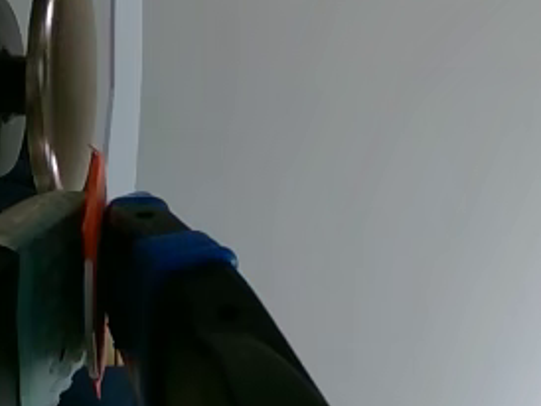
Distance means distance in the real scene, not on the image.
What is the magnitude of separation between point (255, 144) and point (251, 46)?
0.462 feet

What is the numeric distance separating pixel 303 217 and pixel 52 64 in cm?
101.3

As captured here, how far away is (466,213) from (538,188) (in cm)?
10.1

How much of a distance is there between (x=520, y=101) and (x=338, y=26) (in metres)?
0.268

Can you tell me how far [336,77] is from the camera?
3.396 feet

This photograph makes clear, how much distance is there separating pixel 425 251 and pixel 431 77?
0.271 metres

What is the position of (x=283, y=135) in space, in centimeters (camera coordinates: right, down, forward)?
(1.5, -9.3, 106.8)

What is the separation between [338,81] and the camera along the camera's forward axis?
103.8 cm

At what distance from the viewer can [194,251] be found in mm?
102

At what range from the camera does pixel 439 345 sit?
1275mm

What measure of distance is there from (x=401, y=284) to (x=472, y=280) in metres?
0.105

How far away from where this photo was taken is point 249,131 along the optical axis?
106.3 centimetres

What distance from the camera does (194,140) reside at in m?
1.063

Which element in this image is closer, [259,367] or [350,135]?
[259,367]

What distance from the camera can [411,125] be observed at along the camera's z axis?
3.528ft

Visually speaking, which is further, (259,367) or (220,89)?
(220,89)

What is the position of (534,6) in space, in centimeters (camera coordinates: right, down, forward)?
(32.7, -24.7, 101.2)

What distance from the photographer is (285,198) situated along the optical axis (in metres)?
1.118

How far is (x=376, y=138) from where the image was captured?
1.082 meters

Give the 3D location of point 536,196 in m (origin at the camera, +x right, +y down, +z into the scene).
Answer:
(0.370, -0.010, 1.141)
